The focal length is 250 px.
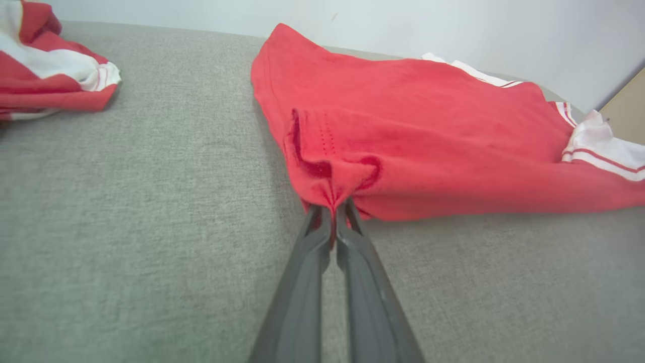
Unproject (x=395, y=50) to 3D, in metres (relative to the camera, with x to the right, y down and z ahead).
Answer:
(0.171, -0.332, 0.567)

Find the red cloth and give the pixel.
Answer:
[333, 186]

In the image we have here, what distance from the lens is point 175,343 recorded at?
0.09 meters

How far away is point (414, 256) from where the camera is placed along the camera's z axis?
5.52 inches

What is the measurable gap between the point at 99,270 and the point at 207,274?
0.145 ft

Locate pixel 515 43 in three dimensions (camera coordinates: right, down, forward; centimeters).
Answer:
(52.6, -40.3, 63.6)

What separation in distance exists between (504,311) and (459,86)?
278mm

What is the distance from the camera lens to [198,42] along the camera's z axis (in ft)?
0.81

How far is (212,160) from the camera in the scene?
5.68 inches

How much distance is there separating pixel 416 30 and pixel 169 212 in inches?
25.22

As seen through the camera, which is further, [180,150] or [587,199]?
[587,199]

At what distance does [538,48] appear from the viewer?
2.180 ft

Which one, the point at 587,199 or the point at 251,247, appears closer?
the point at 251,247

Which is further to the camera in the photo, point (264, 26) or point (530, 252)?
point (264, 26)

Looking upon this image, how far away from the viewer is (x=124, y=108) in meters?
0.15

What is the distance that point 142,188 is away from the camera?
0.12 metres

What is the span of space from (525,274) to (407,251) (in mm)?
87

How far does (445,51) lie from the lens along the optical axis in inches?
23.69
